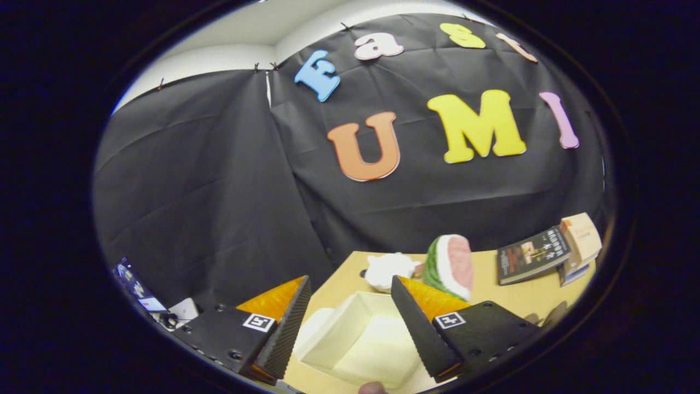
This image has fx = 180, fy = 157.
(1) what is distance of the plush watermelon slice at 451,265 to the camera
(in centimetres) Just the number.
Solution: 36.2
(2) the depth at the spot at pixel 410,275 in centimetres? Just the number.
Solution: 46.7
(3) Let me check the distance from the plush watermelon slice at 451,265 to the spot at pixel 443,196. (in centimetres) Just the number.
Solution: 36.4
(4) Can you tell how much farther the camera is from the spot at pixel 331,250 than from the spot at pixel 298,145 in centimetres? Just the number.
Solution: 18.9
